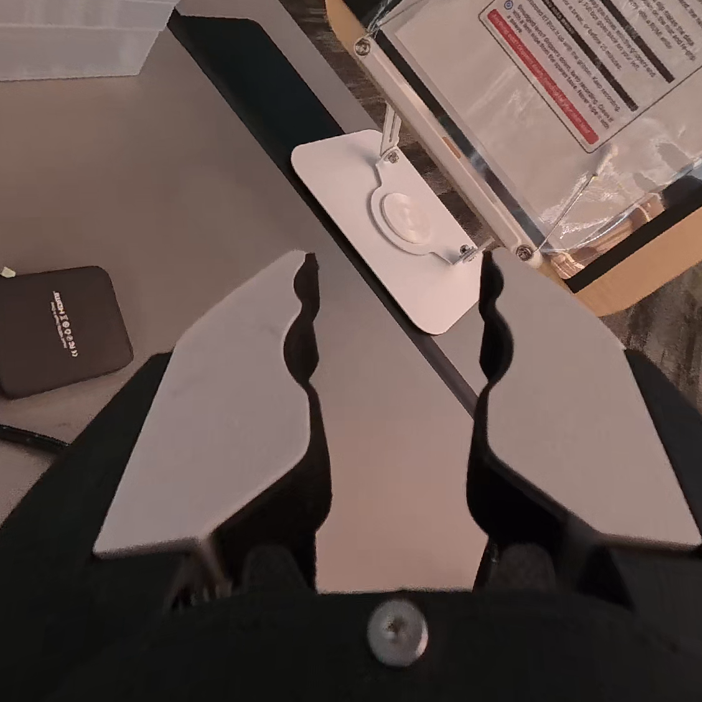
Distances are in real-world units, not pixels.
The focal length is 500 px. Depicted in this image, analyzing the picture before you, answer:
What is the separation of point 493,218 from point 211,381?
294 millimetres

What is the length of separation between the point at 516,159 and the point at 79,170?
30.1cm

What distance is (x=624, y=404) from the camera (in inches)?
3.09

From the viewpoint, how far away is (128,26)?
0.345 meters

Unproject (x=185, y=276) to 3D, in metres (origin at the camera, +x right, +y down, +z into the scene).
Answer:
(-0.112, -0.055, 0.356)

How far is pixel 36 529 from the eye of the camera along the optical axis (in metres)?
0.072

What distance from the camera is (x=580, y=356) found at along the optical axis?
0.088m

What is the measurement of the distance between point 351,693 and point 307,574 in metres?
0.283

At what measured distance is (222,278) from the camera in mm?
370

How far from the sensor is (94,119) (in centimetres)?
36.7

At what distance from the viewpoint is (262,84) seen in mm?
483

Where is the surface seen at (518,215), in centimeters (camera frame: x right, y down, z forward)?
(12.2, -10.0, 34.3)

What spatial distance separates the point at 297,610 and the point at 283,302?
0.064 metres

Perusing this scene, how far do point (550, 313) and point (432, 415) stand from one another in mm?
331

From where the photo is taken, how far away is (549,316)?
97mm

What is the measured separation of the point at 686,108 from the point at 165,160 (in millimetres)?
372

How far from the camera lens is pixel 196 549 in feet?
0.224

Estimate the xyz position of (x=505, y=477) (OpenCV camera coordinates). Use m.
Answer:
(0.022, 0.017, 0.071)
